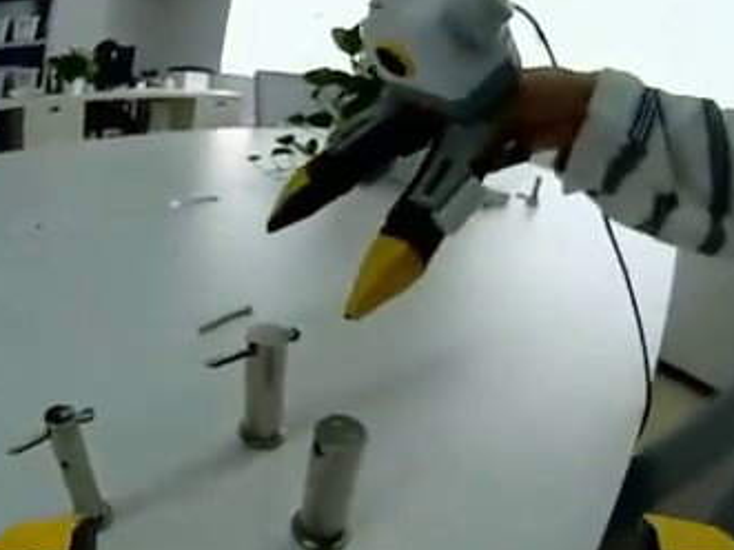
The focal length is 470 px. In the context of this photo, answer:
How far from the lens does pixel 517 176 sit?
1413mm

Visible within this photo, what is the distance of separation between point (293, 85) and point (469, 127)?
1.588m

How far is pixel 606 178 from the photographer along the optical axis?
0.270 meters

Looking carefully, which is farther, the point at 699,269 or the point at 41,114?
the point at 41,114

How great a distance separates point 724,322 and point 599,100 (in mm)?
2260

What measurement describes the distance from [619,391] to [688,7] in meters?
2.394

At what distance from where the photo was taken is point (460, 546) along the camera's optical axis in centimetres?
19.5

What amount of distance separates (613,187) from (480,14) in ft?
0.464

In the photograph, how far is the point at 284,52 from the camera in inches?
135.18

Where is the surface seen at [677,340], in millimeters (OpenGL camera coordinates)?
(1572, -291, -1989)

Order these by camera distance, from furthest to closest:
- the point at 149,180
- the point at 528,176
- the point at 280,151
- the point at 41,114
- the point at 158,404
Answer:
the point at 41,114 > the point at 528,176 > the point at 280,151 > the point at 149,180 > the point at 158,404

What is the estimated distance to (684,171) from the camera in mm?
247

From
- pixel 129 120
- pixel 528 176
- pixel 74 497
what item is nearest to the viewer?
pixel 74 497

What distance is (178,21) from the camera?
419.2 cm

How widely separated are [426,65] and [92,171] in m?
0.686

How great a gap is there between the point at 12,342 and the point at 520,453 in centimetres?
35.2

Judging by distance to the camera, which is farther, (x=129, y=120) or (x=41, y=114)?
(x=129, y=120)

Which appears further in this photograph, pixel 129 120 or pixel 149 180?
pixel 129 120

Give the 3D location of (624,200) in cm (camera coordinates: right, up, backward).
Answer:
(16.9, 5.2, -27.6)

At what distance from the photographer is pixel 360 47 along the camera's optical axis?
2.861 feet

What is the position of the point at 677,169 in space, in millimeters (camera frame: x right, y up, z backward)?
(197, 72, -248)

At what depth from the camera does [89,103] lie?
321.6 centimetres

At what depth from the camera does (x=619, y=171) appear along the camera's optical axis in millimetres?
263
